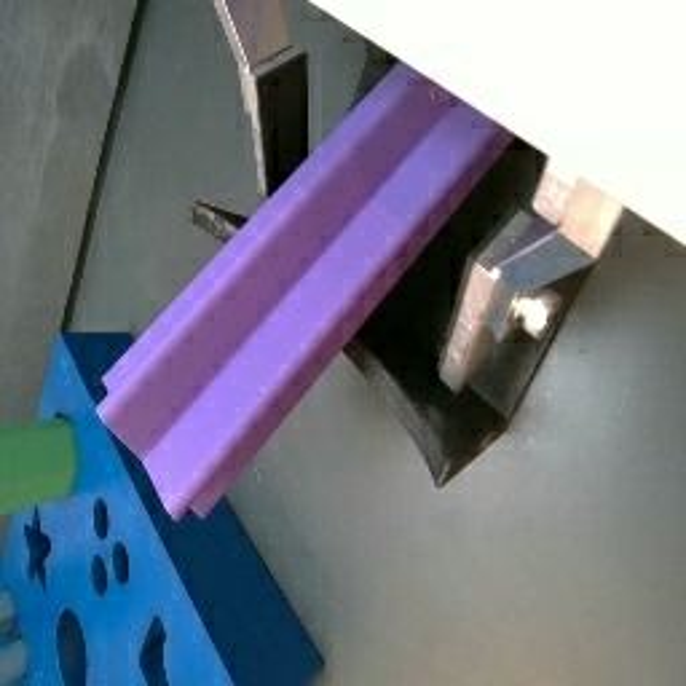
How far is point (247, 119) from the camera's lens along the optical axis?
250 mm

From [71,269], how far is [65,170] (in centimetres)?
6.2

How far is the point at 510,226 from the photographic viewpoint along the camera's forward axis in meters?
0.101

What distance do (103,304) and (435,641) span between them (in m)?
0.308

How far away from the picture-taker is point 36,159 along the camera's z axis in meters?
0.323

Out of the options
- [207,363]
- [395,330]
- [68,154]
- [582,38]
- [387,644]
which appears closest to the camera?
[582,38]

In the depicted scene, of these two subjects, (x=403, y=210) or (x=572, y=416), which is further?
(x=572, y=416)

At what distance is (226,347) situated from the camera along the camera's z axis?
11.7 cm

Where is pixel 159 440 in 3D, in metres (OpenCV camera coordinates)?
(-0.046, 0.019, 0.110)

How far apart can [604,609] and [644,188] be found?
13.8 centimetres

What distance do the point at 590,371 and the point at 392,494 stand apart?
0.093 metres

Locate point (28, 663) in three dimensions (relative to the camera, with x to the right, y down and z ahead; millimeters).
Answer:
(-228, 177, 309)

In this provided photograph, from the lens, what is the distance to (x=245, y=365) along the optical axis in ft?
0.382

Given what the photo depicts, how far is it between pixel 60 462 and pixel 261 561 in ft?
0.446

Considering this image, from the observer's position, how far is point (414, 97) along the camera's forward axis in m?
0.134

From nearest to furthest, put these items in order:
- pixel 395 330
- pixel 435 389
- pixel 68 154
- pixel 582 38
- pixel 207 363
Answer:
pixel 582 38
pixel 207 363
pixel 435 389
pixel 395 330
pixel 68 154

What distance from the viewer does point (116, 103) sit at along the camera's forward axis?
33.0 centimetres

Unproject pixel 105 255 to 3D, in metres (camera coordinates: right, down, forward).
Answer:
(-0.187, -0.055, 0.340)

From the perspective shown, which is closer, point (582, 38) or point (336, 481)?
point (582, 38)

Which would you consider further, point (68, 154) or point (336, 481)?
point (68, 154)

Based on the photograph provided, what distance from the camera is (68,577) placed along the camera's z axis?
0.275m

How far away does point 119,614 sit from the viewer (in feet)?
0.789
